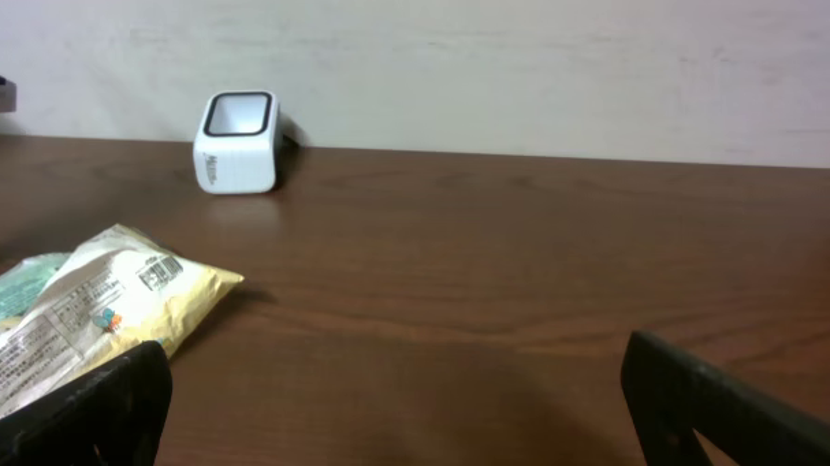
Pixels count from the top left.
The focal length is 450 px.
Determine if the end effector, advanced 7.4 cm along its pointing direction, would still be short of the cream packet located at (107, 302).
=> Yes.
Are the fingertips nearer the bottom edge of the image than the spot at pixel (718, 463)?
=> No.
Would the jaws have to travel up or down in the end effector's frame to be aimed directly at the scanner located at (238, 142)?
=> To aim directly at the scanner located at (238, 142), the end effector must shift, in its own frame, down.
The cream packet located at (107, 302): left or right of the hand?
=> Looks like left.
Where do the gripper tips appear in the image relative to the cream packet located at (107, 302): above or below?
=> The gripper tips appear below the cream packet located at (107, 302) in the image.
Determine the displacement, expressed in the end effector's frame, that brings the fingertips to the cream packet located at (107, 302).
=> Shift 18.8 cm left, 10.2 cm down and 17.0 cm forward.
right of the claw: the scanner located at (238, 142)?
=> No.
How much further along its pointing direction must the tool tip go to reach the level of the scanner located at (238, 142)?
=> Roughly 39.2 cm ahead of the tips.
